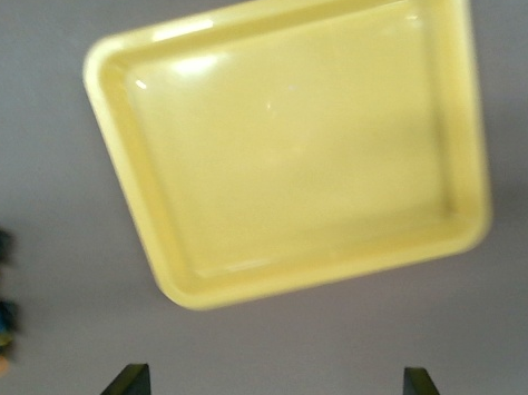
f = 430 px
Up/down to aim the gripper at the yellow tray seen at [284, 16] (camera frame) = up
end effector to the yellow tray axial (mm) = 232
